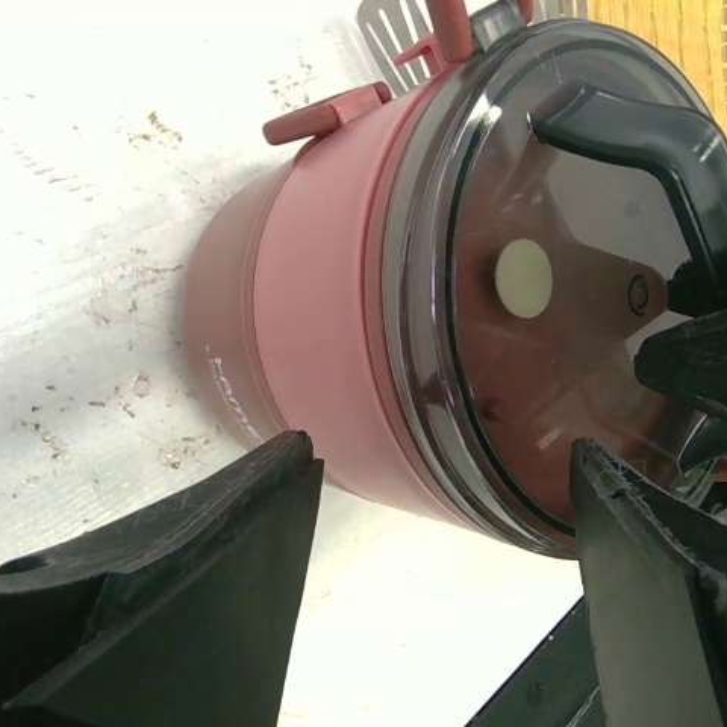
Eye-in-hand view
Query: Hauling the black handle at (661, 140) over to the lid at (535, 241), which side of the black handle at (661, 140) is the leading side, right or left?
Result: Left.
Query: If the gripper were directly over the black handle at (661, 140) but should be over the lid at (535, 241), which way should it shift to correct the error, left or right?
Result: Left.
